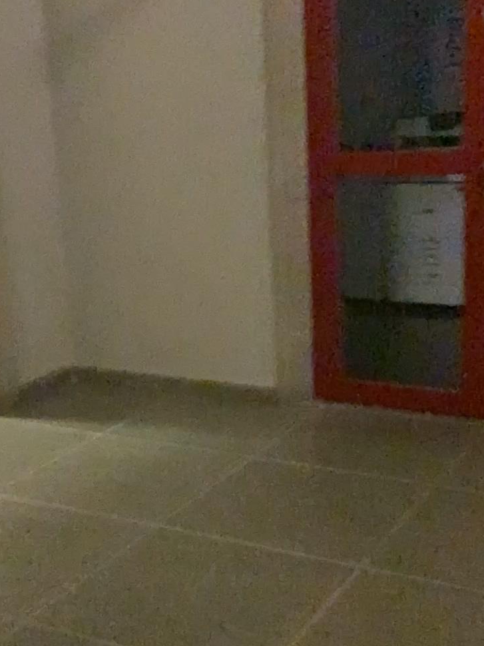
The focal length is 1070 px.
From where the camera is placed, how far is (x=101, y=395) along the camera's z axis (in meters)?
4.92

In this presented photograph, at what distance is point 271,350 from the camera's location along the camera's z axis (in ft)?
15.8

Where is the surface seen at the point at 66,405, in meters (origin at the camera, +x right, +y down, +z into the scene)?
(-0.79, 0.37, 4.80)

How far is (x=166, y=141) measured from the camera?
189 inches

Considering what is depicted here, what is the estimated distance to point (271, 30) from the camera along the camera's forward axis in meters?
4.44

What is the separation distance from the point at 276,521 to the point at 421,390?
4.27 feet

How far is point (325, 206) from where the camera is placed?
467 centimetres

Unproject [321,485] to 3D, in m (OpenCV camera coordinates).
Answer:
(0.28, 0.58, 3.79)

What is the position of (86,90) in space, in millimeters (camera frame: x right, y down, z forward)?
(-728, -1085, 4963)

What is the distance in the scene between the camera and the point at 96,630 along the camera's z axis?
2875 mm

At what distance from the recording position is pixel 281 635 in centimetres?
281

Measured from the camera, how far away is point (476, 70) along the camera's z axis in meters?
4.14

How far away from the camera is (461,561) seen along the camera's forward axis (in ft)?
10.4
